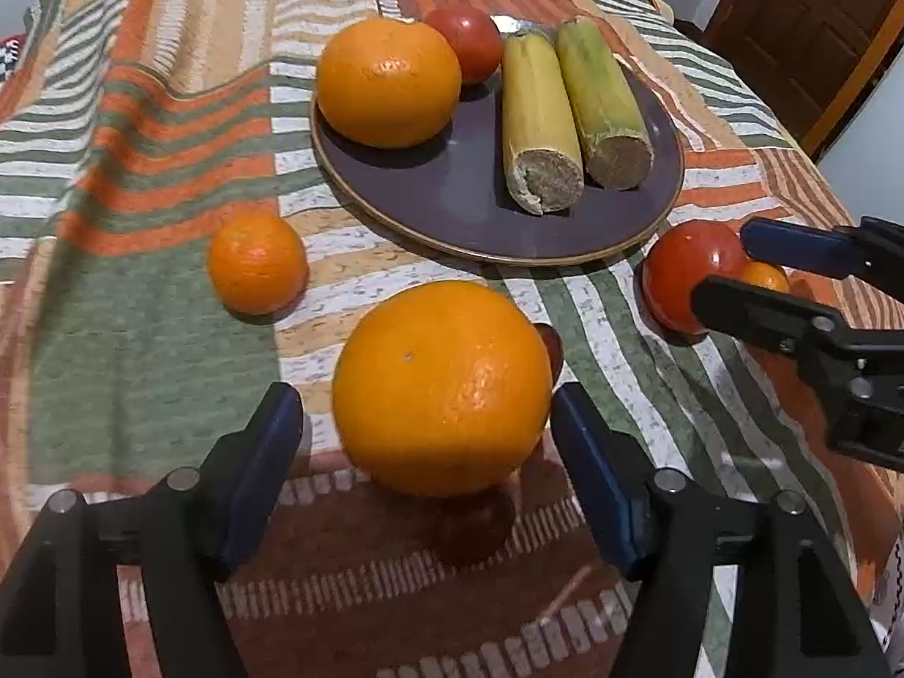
1. The orange at (441, 378) narrower than 4.4 cm?
(A) Yes (B) No
B
2. In the picture, would the orange at (441, 378) be moved right or left to get to the tomato at (697, 249)?
(A) left (B) right
B
3. Express, in the camera's frame, the shift needed to bring the dark round plate at (441, 192) to the location of the tomato at (697, 249): left/right, up/down, forward/back.
(A) left: 9.6 cm; down: 2.6 cm; back: 4.6 cm (B) left: 9.6 cm; up: 2.6 cm; back: 4.6 cm (C) right: 9.6 cm; up: 2.6 cm; back: 4.6 cm (D) right: 9.6 cm; down: 2.6 cm; back: 4.6 cm
D
4. If a person carried the orange at (441, 378) to the dark round plate at (441, 192), would they be moving it farther from the camera or closer to the camera?
(A) closer (B) farther
B
5. To place the dark round plate at (441, 192) at the orange at (441, 378), would a person move it down or up in the picture?
(A) up (B) down
B
